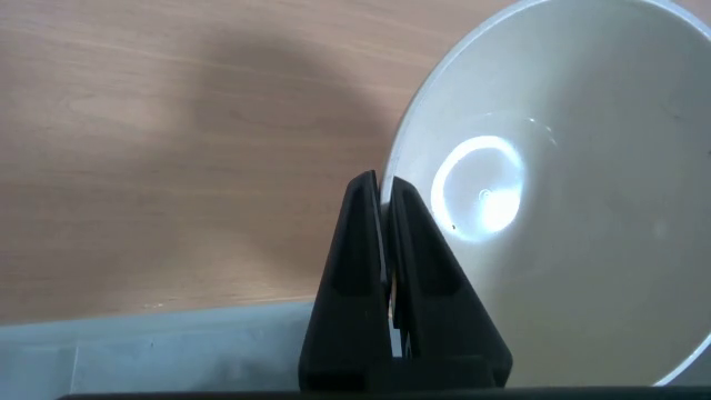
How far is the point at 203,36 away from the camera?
0.224 metres

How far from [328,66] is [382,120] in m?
0.055

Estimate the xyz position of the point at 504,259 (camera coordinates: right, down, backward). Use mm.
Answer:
(79, 29, -191)

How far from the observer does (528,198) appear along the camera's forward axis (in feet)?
0.622

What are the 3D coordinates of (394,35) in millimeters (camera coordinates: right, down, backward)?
(32, -138, -292)

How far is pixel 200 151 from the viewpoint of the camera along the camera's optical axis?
0.201 m

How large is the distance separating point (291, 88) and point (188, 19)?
75 millimetres

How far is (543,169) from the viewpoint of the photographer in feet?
0.614

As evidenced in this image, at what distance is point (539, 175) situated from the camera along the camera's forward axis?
188 mm

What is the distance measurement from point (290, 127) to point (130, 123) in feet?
0.288

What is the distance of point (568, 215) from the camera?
0.611ft

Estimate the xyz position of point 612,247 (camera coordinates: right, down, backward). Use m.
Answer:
(0.128, 0.021, -0.177)

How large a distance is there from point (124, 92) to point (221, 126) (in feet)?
0.172

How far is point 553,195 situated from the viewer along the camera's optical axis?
18.8 centimetres

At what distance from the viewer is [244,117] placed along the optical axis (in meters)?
0.218

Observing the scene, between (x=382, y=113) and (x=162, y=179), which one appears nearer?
(x=162, y=179)

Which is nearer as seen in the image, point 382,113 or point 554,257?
point 554,257

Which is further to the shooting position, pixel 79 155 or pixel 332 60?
pixel 332 60

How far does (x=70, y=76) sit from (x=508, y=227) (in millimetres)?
244

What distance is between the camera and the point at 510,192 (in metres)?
0.189

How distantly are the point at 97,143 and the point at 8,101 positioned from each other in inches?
1.68
